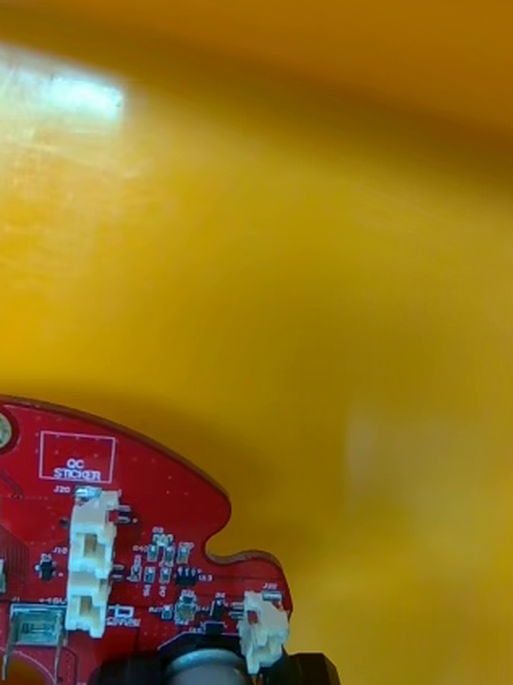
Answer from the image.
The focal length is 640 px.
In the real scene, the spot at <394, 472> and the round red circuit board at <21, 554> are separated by 64 millimetres, point to point.
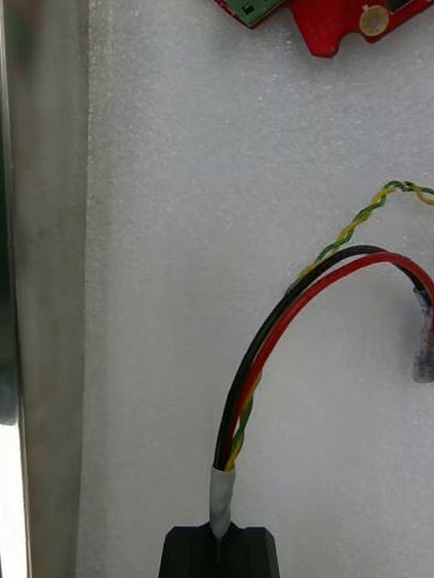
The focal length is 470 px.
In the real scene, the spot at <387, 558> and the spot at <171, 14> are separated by 164 millimetres, point to point.
